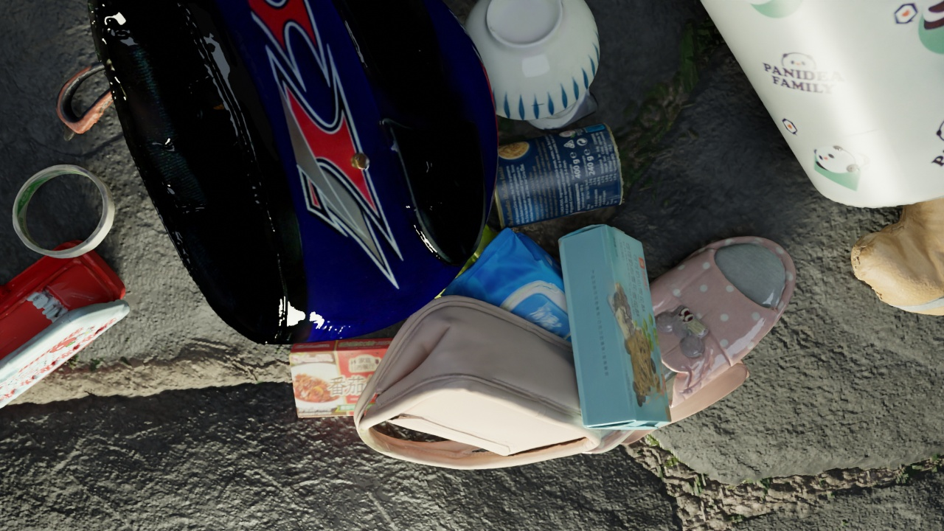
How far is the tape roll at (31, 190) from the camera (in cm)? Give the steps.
Edge pixels: (12, 212), (115, 211)
True size: about 9.4 cm
Apparent size = sqrt((115 - 12)^2 + (212 - 211)^2) = 103 px
Focal length: about 680 px
Distance = focal length * true size / apparent size = 680 * 9.4 / 103 = 62.1 cm
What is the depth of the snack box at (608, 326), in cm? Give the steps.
Edge pixels: (597, 224), (628, 430)
True size: about 18.3 cm
Apparent size = sqrt((628 - 597)^2 + (430 - 224)^2) = 208 px
Distance = focal length * true size / apparent size = 680 * 18.3 / 208 = 59.8 cm
